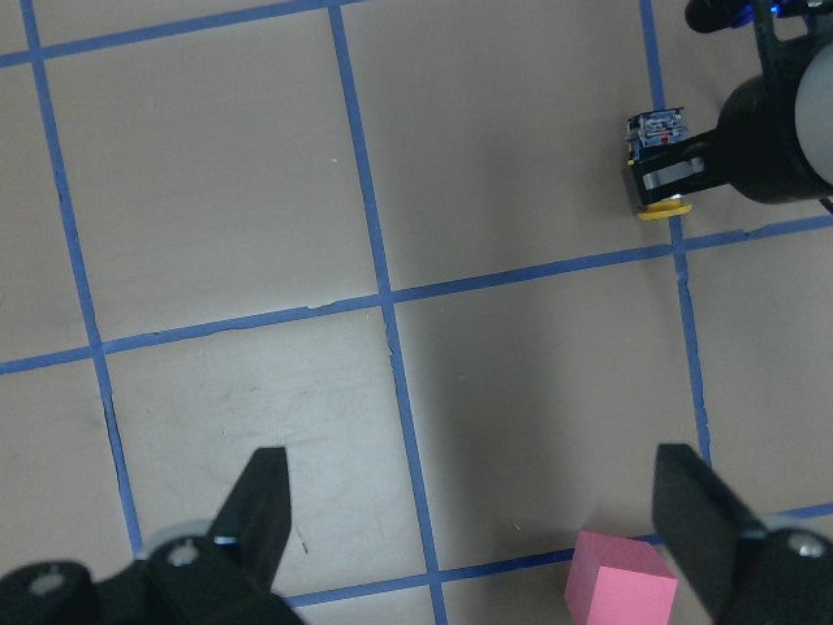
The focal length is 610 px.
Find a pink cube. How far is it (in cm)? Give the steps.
Position in the image: (620, 585)
Opposite edges: (568, 575), (673, 594)
Size in pixels = sqrt((673 - 568)^2 + (594 - 575)^2) = 107 px
Real size ≈ 8.1 cm
Distance = focal length * real size / size in pixels = 610 * 8.1 / 107 = 46.2 cm
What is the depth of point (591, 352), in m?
0.49
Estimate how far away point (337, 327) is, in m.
0.49
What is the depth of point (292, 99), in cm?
47.8
